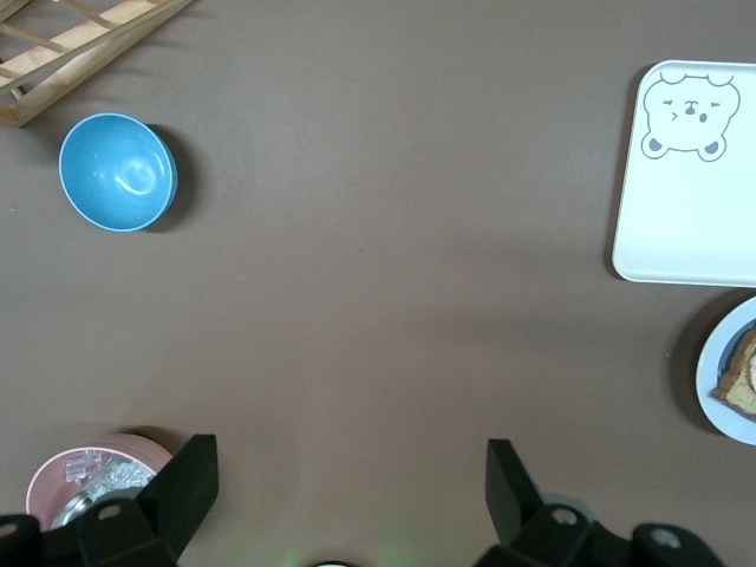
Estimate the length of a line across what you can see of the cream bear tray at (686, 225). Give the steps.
True size: about 26.9 cm
Edge pixels: (683, 282), (693, 61)
Apparent size = sqrt((693 - 683)^2 + (282 - 61)^2) = 221 px
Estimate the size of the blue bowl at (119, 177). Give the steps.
True size: about 13.2 cm
Edge pixels: (77, 210), (153, 134)
Apparent size = sqrt((153 - 77)^2 + (210 - 134)^2) = 107 px
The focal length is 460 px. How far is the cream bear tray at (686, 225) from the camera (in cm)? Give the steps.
Distance = focal length * true size / apparent size = 460 * 26.9 / 221 = 56.0 cm
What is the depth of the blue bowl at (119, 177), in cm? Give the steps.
Distance = focal length * true size / apparent size = 460 * 13.2 / 107 = 56.7 cm
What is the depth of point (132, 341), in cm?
62.6
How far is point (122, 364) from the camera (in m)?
0.632
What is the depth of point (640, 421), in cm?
63.9
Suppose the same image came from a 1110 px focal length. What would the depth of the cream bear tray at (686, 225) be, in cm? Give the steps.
Distance = focal length * true size / apparent size = 1110 * 26.9 / 221 = 135.1 cm
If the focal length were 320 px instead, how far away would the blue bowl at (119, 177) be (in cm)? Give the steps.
Distance = focal length * true size / apparent size = 320 * 13.2 / 107 = 39.5 cm
